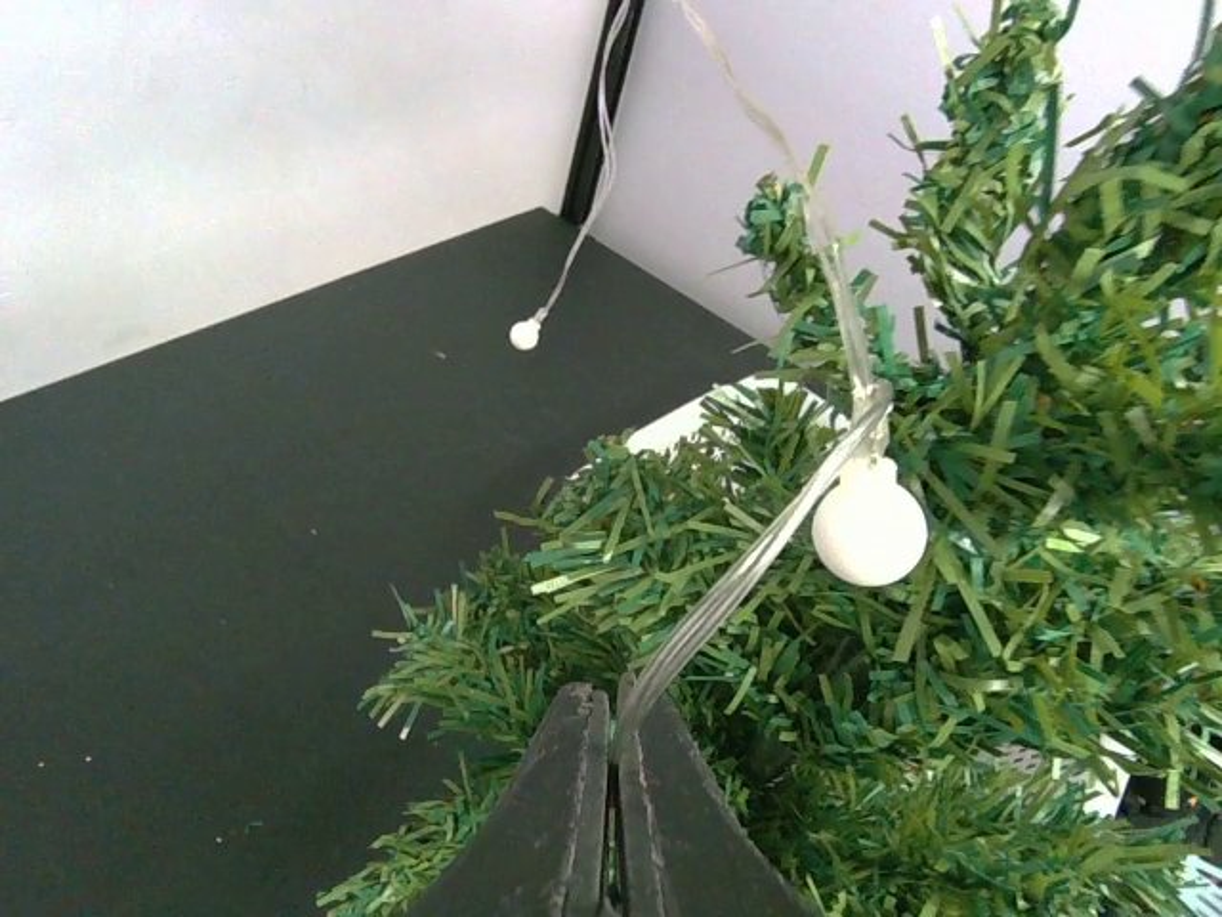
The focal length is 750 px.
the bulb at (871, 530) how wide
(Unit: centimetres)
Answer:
1.5 centimetres
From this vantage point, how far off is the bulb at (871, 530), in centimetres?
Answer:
10.4 centimetres
